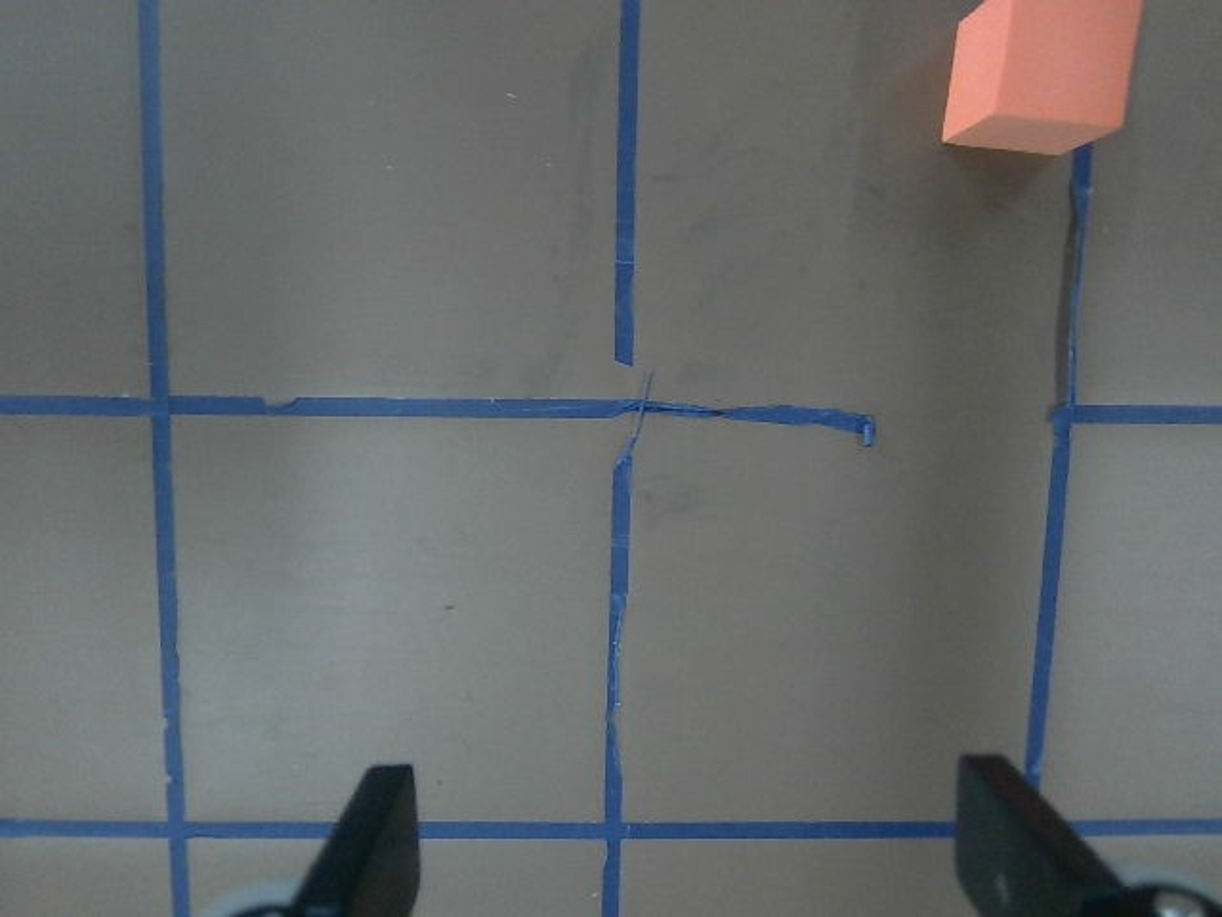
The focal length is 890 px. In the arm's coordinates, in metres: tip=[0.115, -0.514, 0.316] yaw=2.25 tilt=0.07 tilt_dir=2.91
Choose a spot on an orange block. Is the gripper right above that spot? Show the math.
Orange block: pixel (1041, 71)
Where the gripper would land: (612, 531)
Offset right in the picture ~ 0.193 m
Offset up in the picture ~ 0.213 m
Picture right, in the arm's axes = (cos(yaw), sin(yaw)) = (cos(2.25), sin(2.25)) = (-0.628, 0.778)
Picture up, in the arm's axes = (-sin(yaw), cos(yaw)) = (-0.778, -0.628)
Move = offset right * picture right + offset up * picture up = 0.193 * (-0.628, 0.778) + 0.213 * (-0.778, -0.628) = (-0.287, 0.016) m
New position = tip + move = (0.115, -0.514) + (-0.287, 0.016) = (-0.172, -0.498) m
Distance to move = sqrt((-0.287)**2 + 0.016**2) = 0.287 m
Lined up (within 0.02 m)? 0.287 >= 0.02, so no
